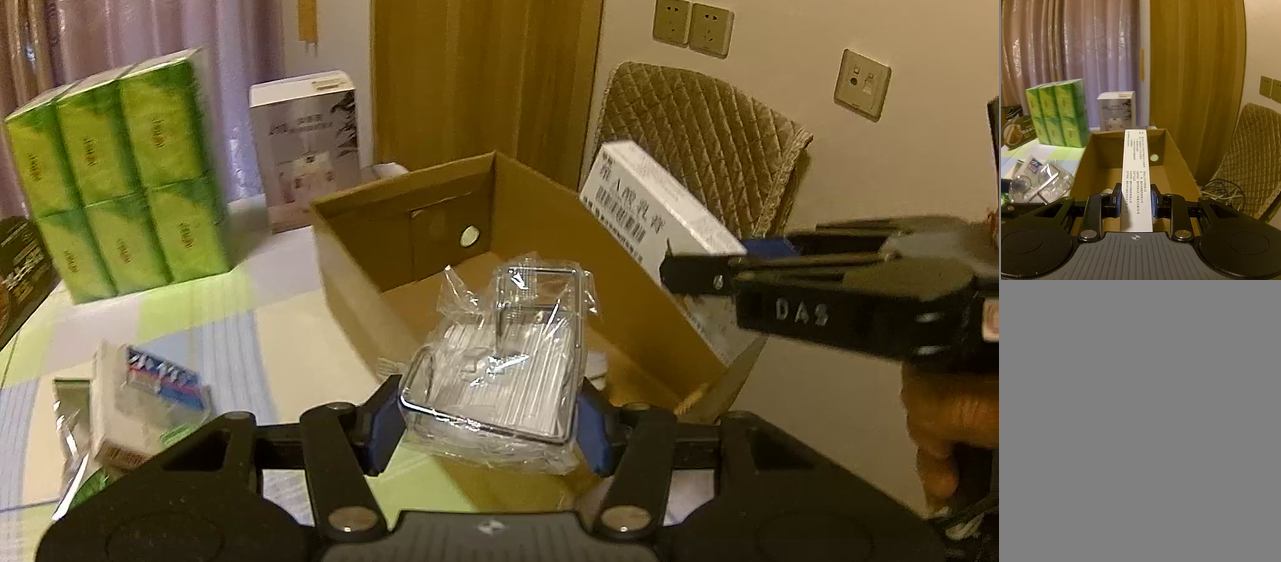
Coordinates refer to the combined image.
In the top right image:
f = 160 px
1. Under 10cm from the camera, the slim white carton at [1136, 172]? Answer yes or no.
No.
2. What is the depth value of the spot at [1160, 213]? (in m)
Approximately 0.09m.
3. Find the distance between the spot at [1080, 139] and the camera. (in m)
Approximately 0.60m.
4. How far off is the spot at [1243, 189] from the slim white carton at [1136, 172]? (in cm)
Approximately 70cm.
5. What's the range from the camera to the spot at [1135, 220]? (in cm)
Approximately 10cm.
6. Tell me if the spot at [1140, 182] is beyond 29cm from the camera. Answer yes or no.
No.
